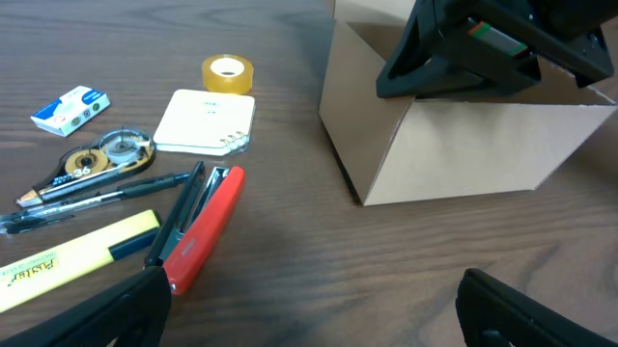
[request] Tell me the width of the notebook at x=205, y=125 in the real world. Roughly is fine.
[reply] 80mm
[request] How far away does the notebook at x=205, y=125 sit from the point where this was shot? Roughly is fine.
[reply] 288mm
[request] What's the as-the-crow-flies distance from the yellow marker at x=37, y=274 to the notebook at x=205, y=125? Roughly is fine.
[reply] 161mm
